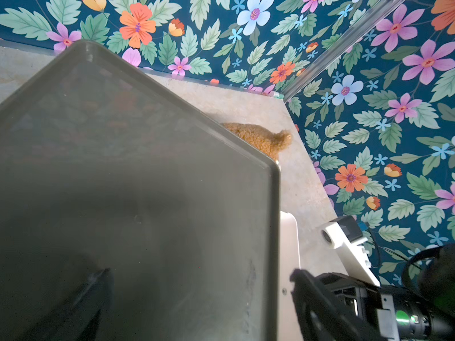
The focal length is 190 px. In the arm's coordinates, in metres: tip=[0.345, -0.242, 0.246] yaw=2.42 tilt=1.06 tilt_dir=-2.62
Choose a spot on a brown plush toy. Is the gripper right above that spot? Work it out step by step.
Brown plush toy: at (270, 142)
Where the gripper would land: (185, 280)
Offset right in the image ≈ 0.180 m
Offset up in the image ≈ 0.201 m
Image right, in the arm's axes = (cos(yaw), sin(yaw)) = (cos(2.42), sin(2.42)) = (-0.751, 0.661)
Image up, in the arm's axes = (-sin(yaw), cos(yaw)) = (-0.661, -0.751)
Move = offset right * image right + offset up * image up = 0.180 * (-0.751, 0.661) + 0.201 * (-0.661, -0.751) = (-0.268, -0.032) m
Goal = tip + move = (0.345, -0.242) + (-0.268, -0.032) = (0.077, -0.274) m
Distance to move = sqrt((-0.268)^2 + (-0.032)^2) = 0.270 m
Lined up (within 0.02 m)? 0.270 >= 0.02, so no
